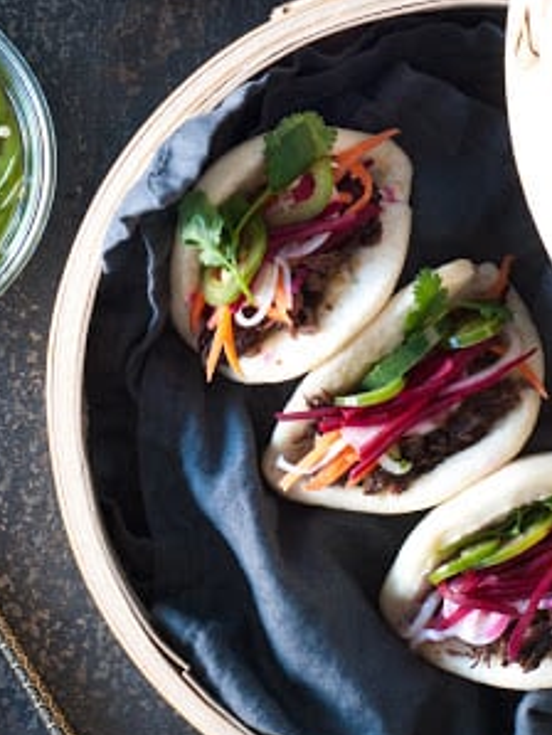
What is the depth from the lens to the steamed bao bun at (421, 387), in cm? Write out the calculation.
Edges: (269, 488), (508, 267)
True span across the view: about 9.5 cm
Apparent span = sqrt((508 - 269)^2 + (488 - 267)^2) = 326 px
Focal length: about 2560 px
Depth = focal length * true span / apparent span = 2560 * 9.5 / 326 = 74.6 cm
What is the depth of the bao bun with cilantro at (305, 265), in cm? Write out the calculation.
Edges: (292, 115), (290, 381)
True span across the view: about 7.7 cm
Apparent span = sqrt((292 - 290)^2 + (381 - 115)^2) = 266 px
Depth = focal length * true span / apparent span = 2560 * 7.7 / 266 = 74.1 cm
